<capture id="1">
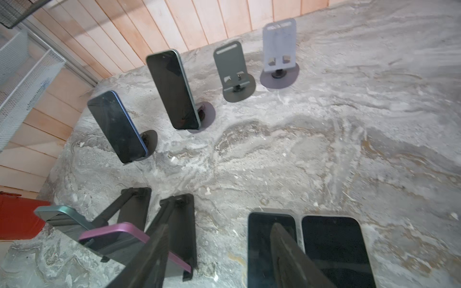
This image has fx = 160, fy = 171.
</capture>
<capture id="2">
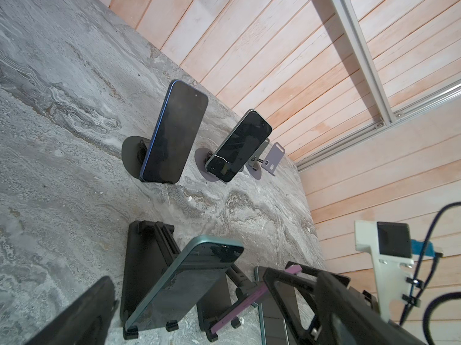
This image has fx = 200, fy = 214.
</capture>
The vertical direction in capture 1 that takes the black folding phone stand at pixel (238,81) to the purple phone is down.
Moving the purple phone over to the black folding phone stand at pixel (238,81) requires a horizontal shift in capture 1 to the right.
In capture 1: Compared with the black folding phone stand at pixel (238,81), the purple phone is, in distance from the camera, closer.
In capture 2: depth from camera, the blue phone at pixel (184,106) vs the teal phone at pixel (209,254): farther
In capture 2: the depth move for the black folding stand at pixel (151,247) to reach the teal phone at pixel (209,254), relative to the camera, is closer
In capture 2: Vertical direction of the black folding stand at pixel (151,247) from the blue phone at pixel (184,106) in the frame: down
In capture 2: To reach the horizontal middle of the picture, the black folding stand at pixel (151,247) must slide right.
